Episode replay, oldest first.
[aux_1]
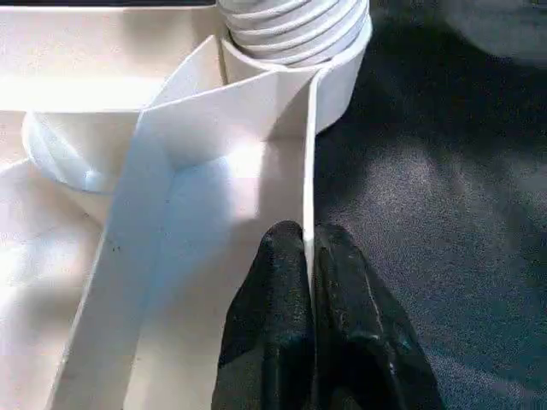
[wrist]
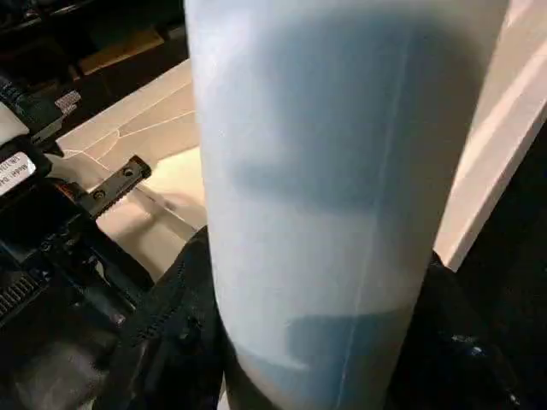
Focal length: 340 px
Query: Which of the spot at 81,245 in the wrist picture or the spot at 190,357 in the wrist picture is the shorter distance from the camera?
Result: spot at 190,357 in the wrist picture
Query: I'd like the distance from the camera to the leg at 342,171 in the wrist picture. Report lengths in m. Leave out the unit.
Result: 0.047
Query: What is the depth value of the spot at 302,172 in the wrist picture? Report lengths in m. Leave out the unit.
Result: 0.048
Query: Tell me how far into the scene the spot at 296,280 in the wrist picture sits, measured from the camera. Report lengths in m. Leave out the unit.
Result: 0.056
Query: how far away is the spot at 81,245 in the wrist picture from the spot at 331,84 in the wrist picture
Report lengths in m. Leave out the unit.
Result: 0.204
